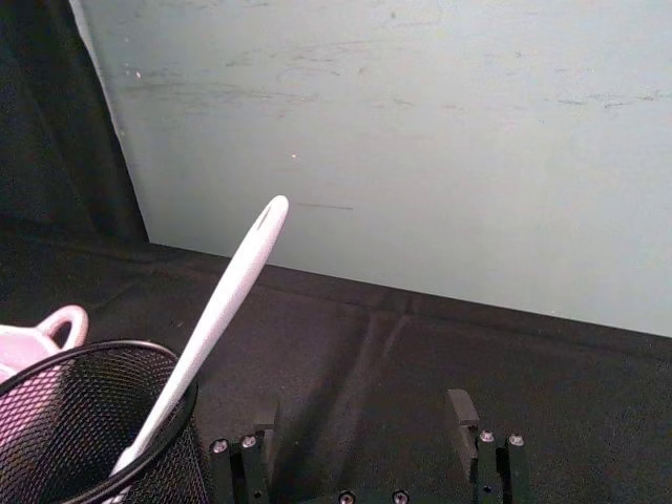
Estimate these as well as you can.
[INFO] closer: the spot at (x=542, y=487) or the spot at (x=400, y=269): The spot at (x=542, y=487).
[INFO] the spot at (x=626, y=294) observed depth: 63.6 cm.
[INFO] estimated depth of the spot at (x=203, y=413): 29.9 cm.
[INFO] the spot at (x=97, y=404) depth estimate: 20.6 cm.
[INFO] the spot at (x=253, y=379) range from camera: 32.3 cm.
